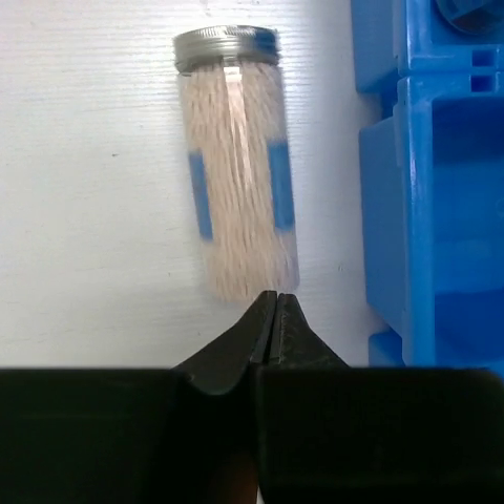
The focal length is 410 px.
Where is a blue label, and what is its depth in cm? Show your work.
Pixel: (198, 179)
Opposite edges: (195, 154), (207, 240)
Apparent size = sqrt((207 - 195)^2 + (240 - 154)^2) = 87 px
Real size: about 4.8 cm
Distance = focal length * real size / apparent size = 410 * 4.8 / 87 = 22.6 cm
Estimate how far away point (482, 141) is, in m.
0.300
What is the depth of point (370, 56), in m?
0.243
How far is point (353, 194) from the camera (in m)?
0.297
